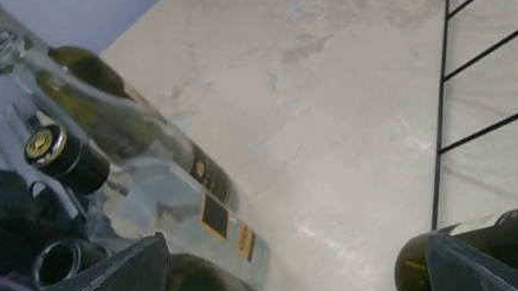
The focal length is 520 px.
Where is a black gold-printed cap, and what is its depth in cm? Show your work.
Location: (60, 156)
Opposite edges: (31, 136), (104, 180)
Span in the image = √((104 - 31)² + (180 - 136)²) = 85 px
True span ≈ 5.2 cm
Distance from the camera = focal length · true span / span in the image = 520 · 5.2 / 85 = 31.8 cm
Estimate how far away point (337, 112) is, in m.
0.588
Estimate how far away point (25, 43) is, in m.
0.350
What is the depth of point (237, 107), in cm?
64.4
